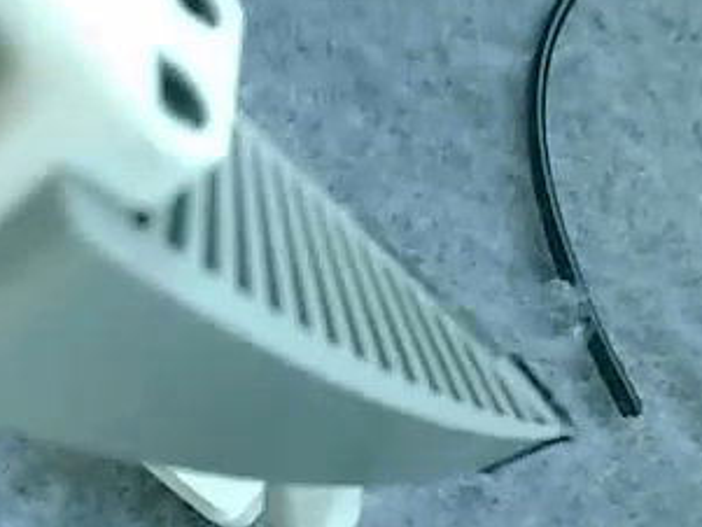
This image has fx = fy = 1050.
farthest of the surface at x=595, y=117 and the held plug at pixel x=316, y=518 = The surface at x=595, y=117
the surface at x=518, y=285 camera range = 201 mm
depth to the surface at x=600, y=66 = 215 mm
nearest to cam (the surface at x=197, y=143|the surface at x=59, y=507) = The surface at x=197, y=143
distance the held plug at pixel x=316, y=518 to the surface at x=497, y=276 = 87 mm
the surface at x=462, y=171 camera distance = 210 mm
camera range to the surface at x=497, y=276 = 202 mm
